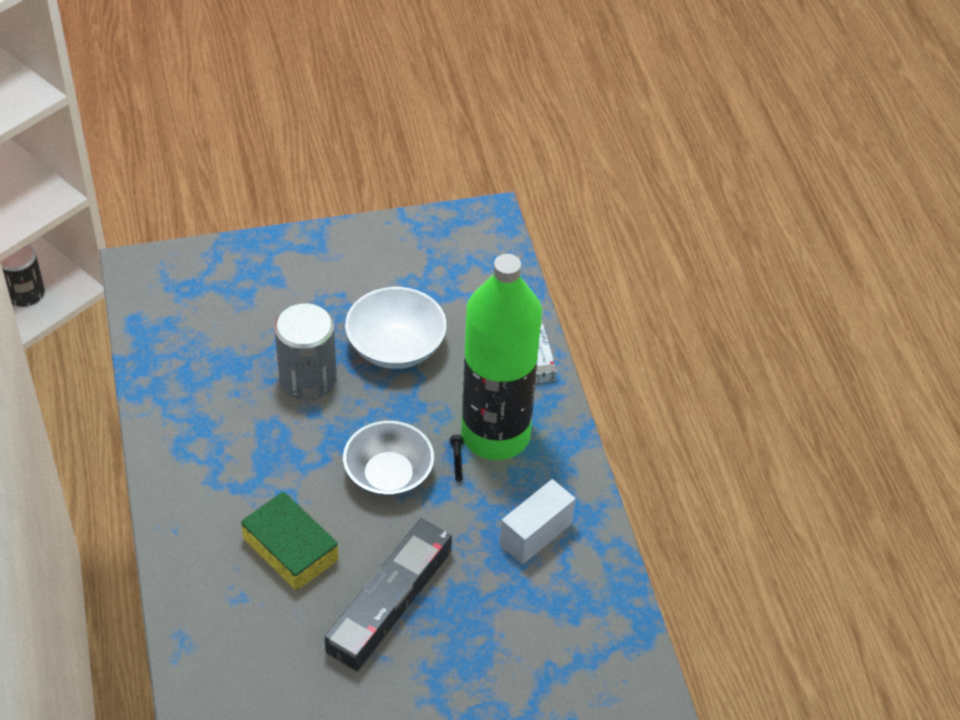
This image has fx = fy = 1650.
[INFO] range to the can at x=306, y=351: 2.0 m
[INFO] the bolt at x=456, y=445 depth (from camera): 2.1 m
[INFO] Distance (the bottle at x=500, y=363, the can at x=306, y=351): 0.3 m
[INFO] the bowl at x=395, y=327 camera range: 2.2 m
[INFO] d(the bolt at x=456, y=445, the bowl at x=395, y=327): 0.2 m
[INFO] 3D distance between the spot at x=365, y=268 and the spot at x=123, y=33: 1.7 m
